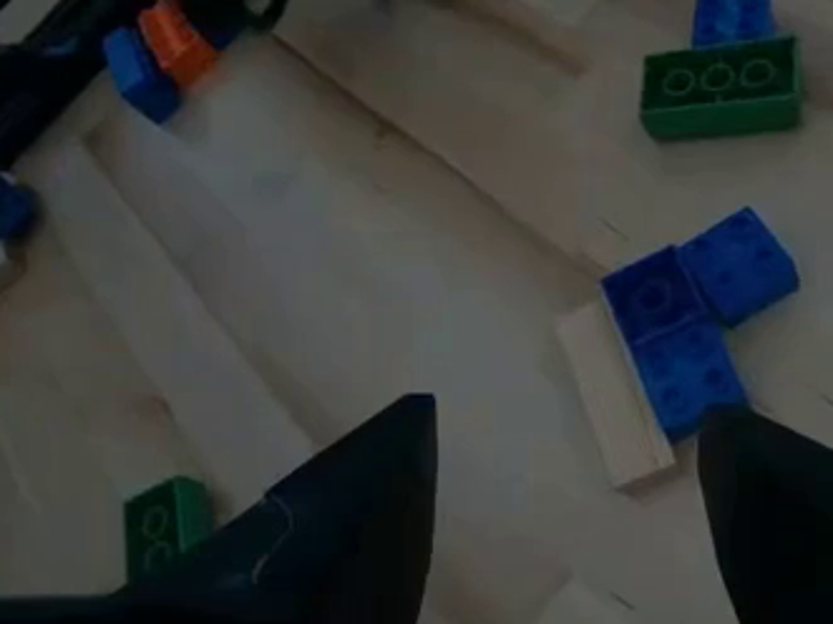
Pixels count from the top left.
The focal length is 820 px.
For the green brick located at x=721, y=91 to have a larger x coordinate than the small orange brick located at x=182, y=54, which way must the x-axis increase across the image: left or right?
right
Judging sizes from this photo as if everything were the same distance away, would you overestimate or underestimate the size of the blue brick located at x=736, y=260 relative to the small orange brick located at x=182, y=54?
overestimate
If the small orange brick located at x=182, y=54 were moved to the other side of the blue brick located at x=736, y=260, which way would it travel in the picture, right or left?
right
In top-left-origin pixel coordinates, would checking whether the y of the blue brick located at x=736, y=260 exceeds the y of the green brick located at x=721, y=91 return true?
yes
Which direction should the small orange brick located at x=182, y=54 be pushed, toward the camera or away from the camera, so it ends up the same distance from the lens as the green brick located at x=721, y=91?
toward the camera
